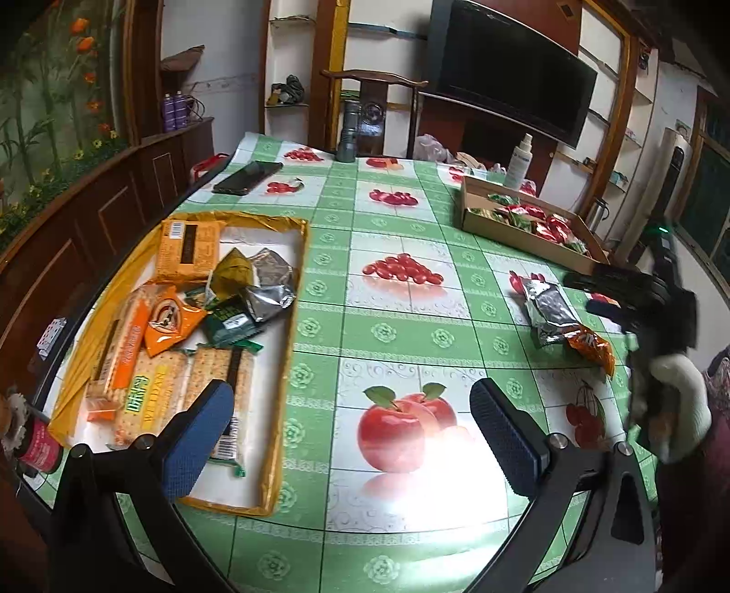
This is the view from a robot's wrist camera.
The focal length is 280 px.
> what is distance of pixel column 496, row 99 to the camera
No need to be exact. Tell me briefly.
46 inches, roughly.
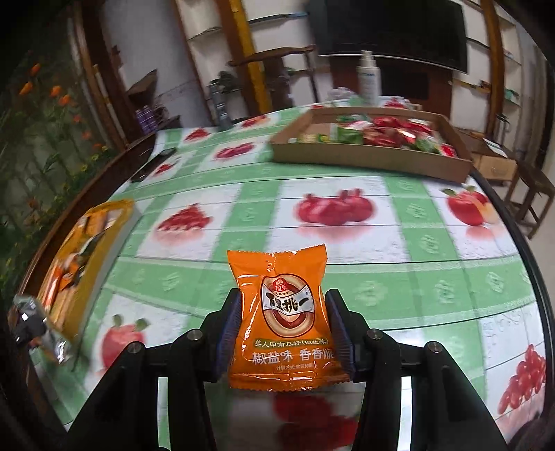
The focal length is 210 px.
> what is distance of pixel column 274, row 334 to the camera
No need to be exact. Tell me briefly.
4 inches, roughly.
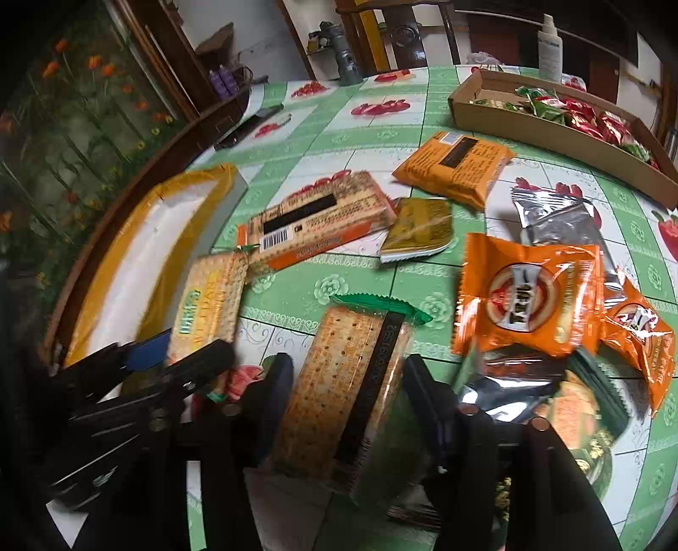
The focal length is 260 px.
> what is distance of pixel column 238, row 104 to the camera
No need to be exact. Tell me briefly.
43 inches, roughly.
